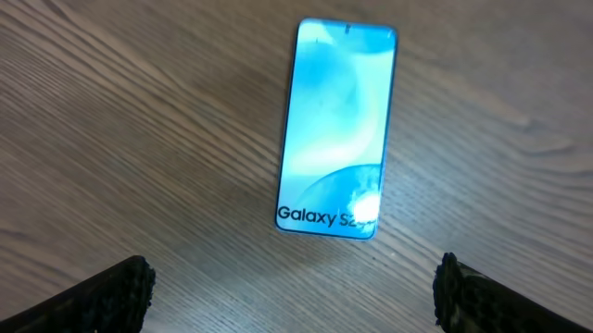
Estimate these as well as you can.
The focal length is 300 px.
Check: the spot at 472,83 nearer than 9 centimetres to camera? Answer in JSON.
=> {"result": false}
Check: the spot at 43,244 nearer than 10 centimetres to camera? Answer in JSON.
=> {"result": false}
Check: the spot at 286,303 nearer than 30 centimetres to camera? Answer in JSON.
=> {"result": true}
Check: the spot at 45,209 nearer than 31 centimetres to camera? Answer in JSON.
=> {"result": true}
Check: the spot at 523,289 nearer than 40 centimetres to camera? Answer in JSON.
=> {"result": true}
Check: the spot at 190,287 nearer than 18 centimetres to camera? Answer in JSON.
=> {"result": false}
